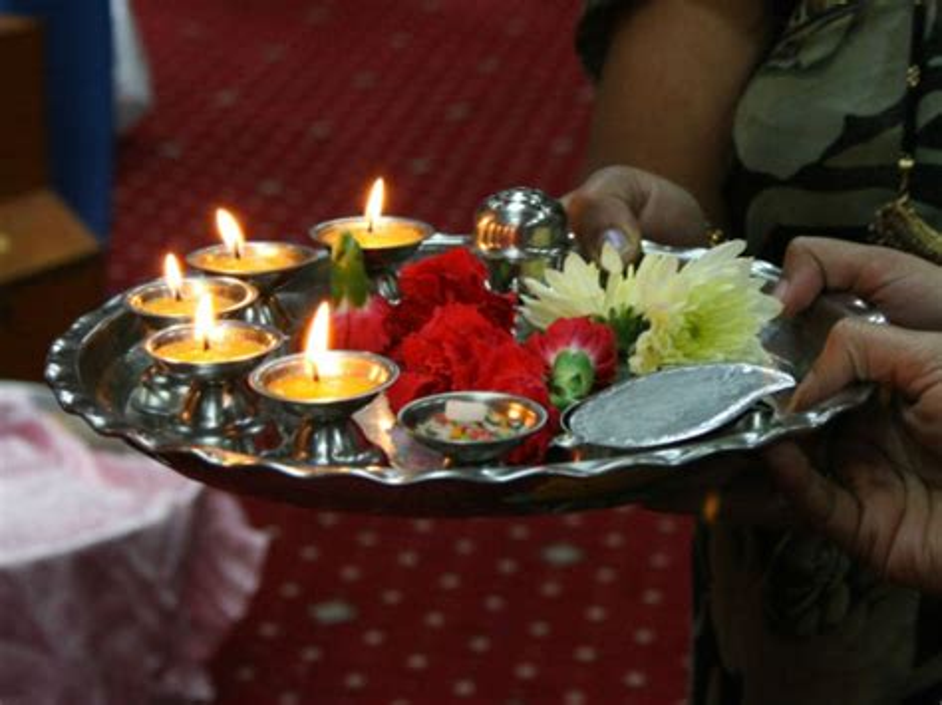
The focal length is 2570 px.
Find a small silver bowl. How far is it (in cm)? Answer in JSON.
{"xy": [468, 404], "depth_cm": 92.8}
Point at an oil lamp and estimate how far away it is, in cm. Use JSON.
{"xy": [326, 396], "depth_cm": 92.2}
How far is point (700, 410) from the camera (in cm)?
92.7
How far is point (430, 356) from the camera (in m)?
0.972
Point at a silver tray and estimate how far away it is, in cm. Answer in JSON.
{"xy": [410, 467], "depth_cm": 91.4}
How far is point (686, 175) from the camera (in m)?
1.139
